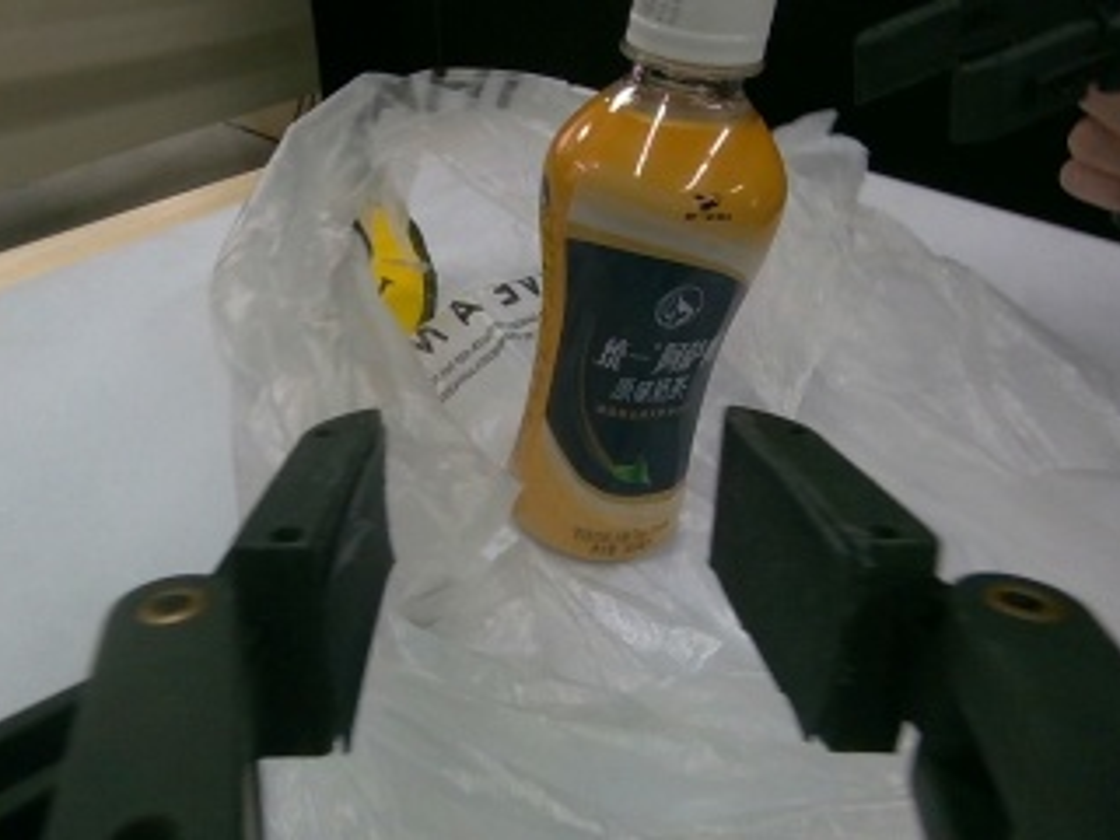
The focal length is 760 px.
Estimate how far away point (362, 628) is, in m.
0.083
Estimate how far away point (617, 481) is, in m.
0.225
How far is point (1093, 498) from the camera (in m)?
0.299
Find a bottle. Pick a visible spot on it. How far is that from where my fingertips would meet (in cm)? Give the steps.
Where the fingertips would meet: at (544, 470), depth ~ 11.4 cm
Bottle: at (645, 299), depth ~ 18.7 cm
Forward = object depth - fingertip depth = 18.7 - 11.4 = 7.3 cm
Right of the fingertips ~ 3.1 cm
Down from the fingertips ~ -3.7 cm
Total distance = sqrt(forward**2 + right**2 + down**2) = sqrt(7.3**2 + 3.1**2 + (-3.7)**2) = 8.8 cm
